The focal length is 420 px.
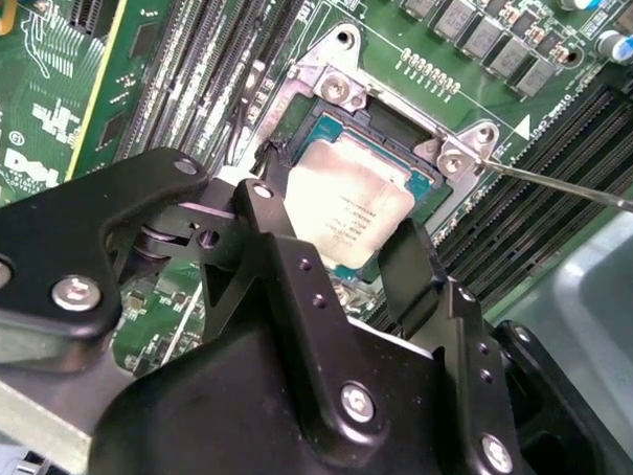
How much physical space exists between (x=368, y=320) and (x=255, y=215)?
104 millimetres

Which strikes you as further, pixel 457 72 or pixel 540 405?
pixel 457 72

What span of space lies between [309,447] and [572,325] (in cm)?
13.3

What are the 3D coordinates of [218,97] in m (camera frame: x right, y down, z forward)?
(-0.032, -0.046, 0.134)

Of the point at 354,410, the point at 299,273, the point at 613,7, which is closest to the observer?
the point at 354,410

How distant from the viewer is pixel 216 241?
106mm

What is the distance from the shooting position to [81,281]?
6.2cm

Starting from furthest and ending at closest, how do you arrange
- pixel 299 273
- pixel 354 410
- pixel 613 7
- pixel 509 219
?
1. pixel 509 219
2. pixel 613 7
3. pixel 299 273
4. pixel 354 410

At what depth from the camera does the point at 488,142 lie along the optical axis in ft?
0.460

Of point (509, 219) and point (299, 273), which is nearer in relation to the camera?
point (299, 273)

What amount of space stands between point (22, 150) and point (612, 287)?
0.716 feet

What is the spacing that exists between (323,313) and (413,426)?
0.98 inches

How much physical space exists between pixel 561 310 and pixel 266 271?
0.429ft

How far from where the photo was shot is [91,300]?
0.061 m

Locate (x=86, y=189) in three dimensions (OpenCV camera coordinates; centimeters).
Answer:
(-4.5, -0.9, 8.0)

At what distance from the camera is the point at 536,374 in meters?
0.104

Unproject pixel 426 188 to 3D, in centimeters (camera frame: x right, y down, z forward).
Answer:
(3.9, -1.7, 14.6)

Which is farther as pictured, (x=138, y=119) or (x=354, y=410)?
(x=138, y=119)

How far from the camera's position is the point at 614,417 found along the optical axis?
0.126 meters

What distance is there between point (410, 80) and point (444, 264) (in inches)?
2.92

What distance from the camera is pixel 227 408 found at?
0.059 metres

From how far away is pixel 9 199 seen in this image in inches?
6.27

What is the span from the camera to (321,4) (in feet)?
0.391
